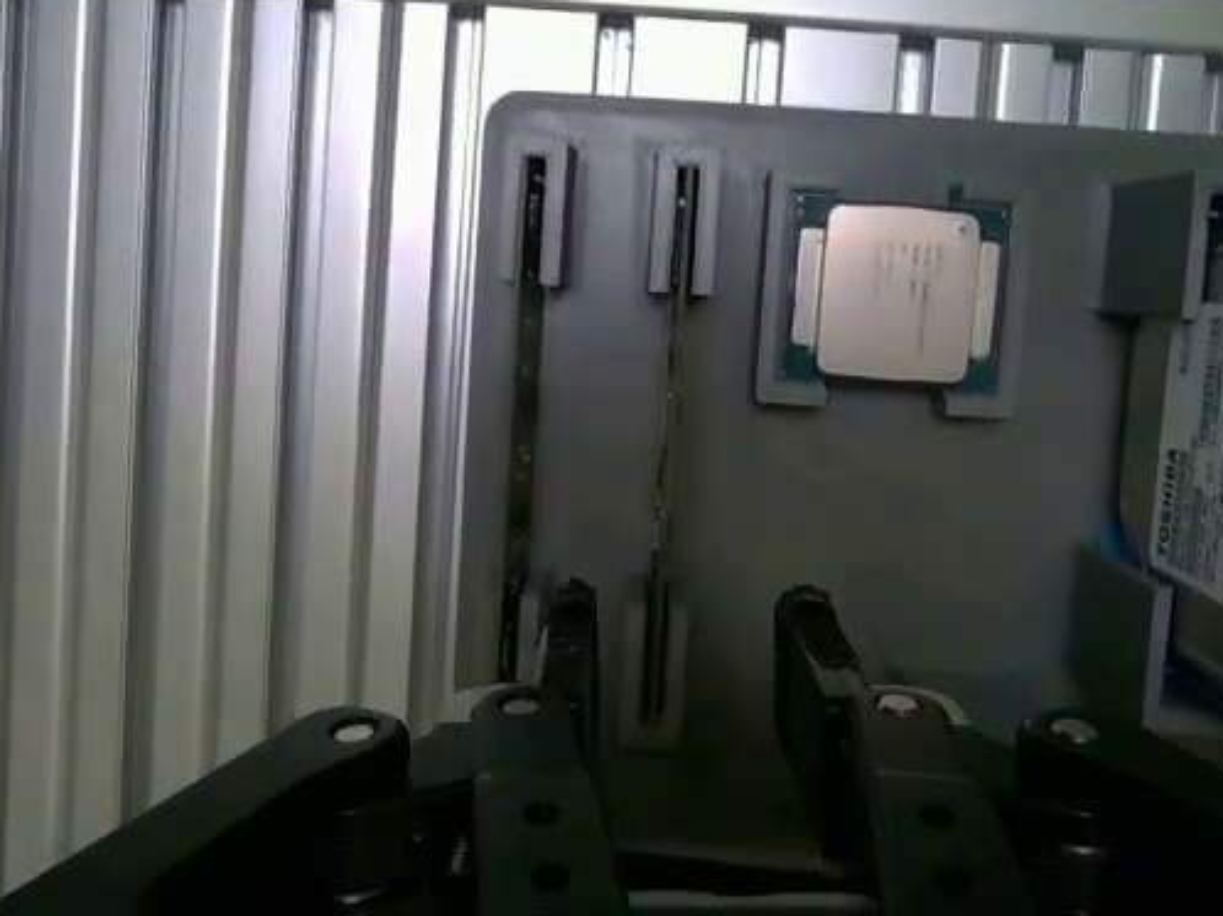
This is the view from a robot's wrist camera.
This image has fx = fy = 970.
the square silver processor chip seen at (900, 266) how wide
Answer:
37 millimeters
